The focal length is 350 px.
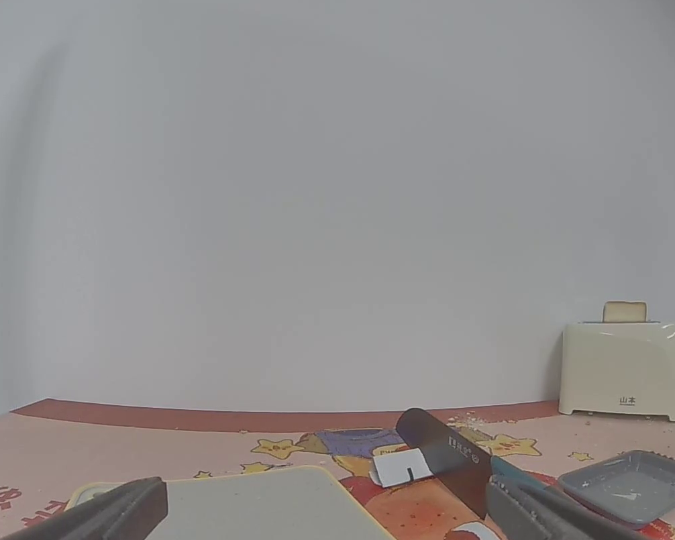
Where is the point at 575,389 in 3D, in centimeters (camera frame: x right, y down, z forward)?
(40.8, 19.1, 50.8)

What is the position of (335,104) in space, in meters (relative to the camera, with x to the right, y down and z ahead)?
(-0.002, -0.319, 0.649)

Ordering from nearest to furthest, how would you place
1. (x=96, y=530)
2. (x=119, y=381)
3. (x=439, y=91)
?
(x=96, y=530)
(x=119, y=381)
(x=439, y=91)

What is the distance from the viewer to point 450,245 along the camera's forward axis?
2.071ft

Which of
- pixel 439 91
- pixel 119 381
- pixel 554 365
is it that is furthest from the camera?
pixel 439 91

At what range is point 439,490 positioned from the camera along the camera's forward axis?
29.3 cm

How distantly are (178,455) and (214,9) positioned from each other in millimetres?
864

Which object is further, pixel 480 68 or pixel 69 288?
pixel 480 68

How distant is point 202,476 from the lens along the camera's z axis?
0.310m

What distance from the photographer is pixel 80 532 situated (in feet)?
0.166

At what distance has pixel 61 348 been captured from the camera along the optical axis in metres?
0.548

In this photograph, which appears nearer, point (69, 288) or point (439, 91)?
point (69, 288)

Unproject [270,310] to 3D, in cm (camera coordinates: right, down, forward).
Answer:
(-11.4, 6.9, 59.0)

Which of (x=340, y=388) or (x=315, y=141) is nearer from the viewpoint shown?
(x=340, y=388)

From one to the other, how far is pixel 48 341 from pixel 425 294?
28.84 inches

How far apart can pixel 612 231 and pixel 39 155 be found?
1.253m

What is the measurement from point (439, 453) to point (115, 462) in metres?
0.359

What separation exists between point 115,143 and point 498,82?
0.801m

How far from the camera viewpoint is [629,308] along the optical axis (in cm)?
49.7

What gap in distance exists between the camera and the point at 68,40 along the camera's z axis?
0.636 metres

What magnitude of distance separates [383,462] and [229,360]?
0.349m

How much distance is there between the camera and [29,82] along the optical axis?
0.616m

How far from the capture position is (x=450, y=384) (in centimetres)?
59.8
